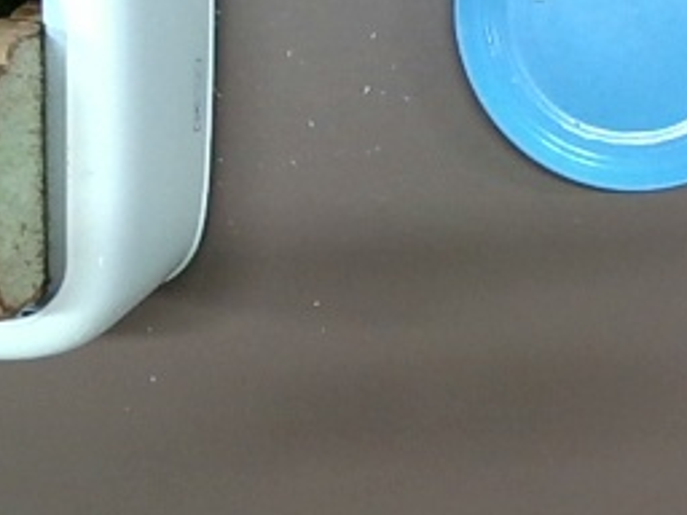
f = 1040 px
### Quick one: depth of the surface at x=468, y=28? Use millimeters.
approx. 552 mm

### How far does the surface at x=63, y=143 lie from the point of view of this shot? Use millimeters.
approx. 445 mm

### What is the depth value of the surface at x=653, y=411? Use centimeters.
approx. 61.3 cm

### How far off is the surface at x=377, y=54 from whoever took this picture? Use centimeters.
approx. 58.1 cm

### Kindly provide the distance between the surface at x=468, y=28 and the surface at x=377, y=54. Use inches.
approx. 2.2 in

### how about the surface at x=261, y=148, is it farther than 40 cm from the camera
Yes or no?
yes

